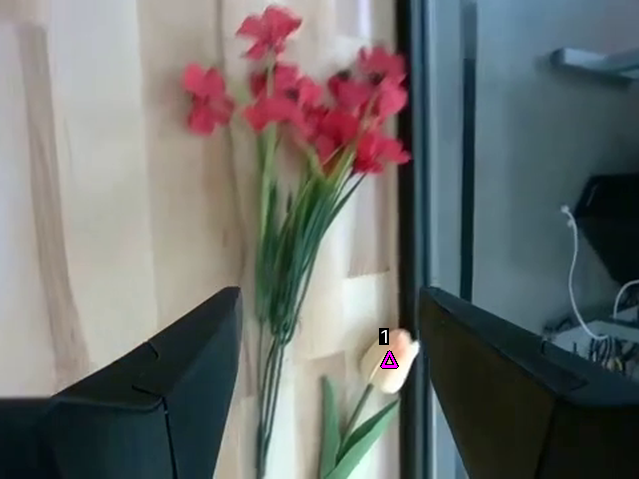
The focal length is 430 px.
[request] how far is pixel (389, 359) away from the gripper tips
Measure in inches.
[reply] 8.5
